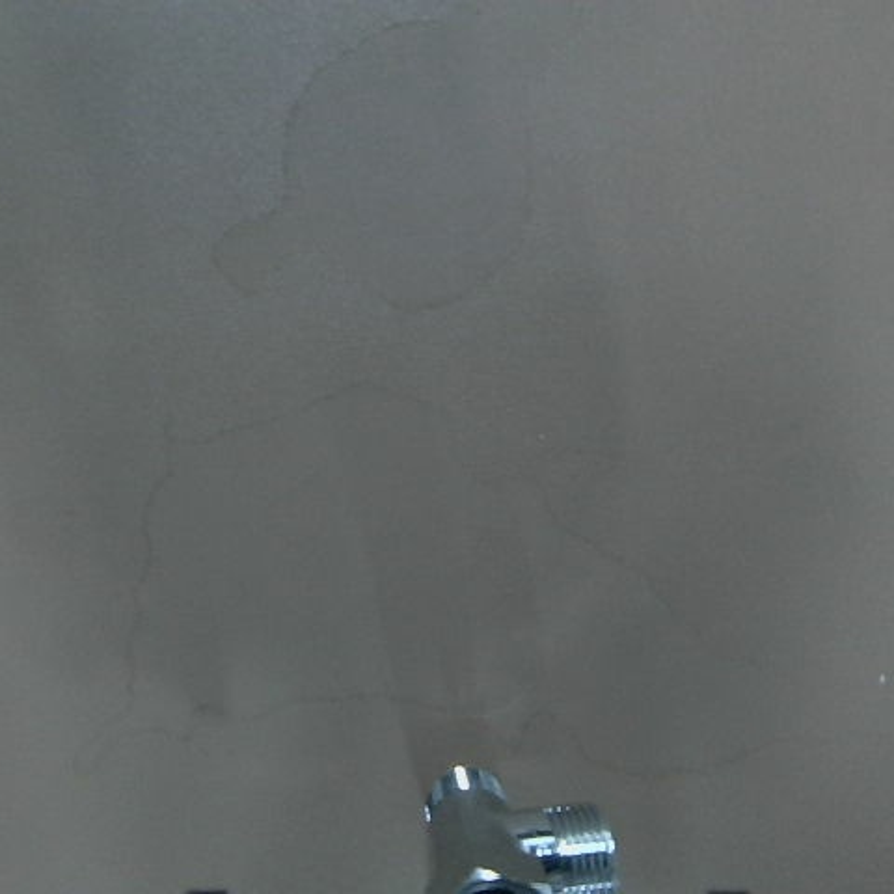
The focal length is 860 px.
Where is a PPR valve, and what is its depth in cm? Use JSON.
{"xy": [492, 848], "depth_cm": 17.3}
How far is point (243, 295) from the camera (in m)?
0.209
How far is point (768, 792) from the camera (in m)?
0.218
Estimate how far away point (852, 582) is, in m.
0.216
